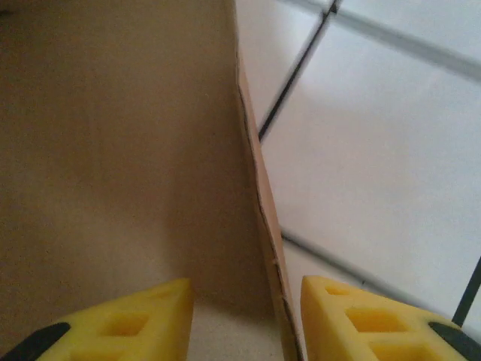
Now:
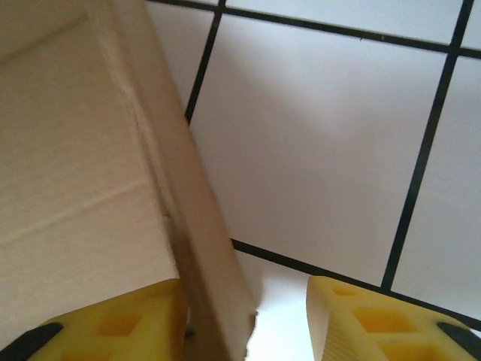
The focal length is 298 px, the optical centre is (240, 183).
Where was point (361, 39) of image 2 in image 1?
[361, 285]
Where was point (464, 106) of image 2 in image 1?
out of view
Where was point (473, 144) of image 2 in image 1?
out of view
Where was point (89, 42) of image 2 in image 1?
[72, 195]
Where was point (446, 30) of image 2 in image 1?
[448, 304]
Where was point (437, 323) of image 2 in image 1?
on the gripper
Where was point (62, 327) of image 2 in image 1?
on the gripper
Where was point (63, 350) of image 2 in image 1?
on the gripper
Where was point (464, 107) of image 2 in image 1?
out of view
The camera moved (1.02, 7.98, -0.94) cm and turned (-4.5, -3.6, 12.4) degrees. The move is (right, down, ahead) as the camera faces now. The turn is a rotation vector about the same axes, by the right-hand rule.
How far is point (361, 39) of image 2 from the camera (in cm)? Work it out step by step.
Match in image 1: (361, 285)
Lens distortion: small
Corrected for the turn = (361, 285) rotated by (4.5, 3.6, -12.4) degrees = (398, 232)
Parallax in y = 232 - 39 = 193 px
Pixels from centre = 232 - 183 = 49 px
Depth = (focal length × move down - pixels from centre × move ahead) / parallax = (298 × 7.98 - 49 × (-0.94)) / 193 = (2378.04 - (-46.06)) / 193 = 2424.1 / 193 = 12.6 cm
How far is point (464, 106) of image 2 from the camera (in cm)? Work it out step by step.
Match in image 1: out of view, so can't triangulate
Depth ≈ 11.5 cm
